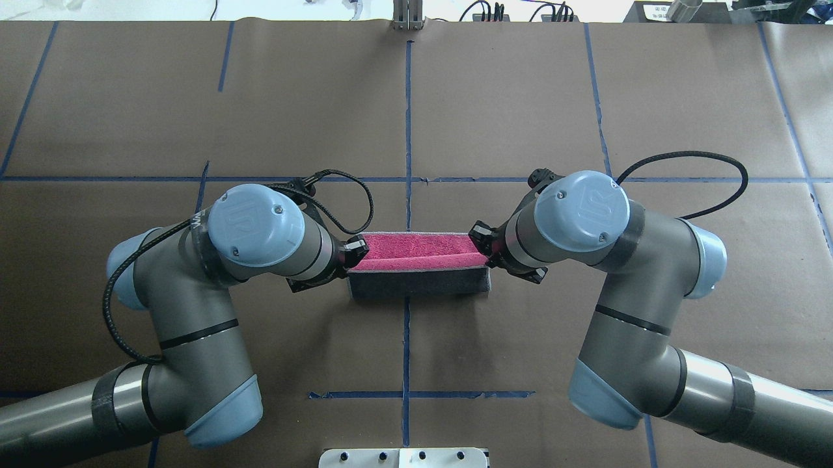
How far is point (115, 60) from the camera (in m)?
0.986
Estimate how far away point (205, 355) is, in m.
0.433
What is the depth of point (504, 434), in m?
0.736
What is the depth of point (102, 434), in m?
0.423
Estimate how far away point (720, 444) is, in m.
0.732
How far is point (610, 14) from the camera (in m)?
1.192
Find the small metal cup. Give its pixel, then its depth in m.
(680, 10), 1.078 m
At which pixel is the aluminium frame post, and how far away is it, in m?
(407, 14), 0.992 m
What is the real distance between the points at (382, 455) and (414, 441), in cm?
5.8
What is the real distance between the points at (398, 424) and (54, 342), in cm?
60.5
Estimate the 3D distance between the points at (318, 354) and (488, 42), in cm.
75.5
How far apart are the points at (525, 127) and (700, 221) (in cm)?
38.0
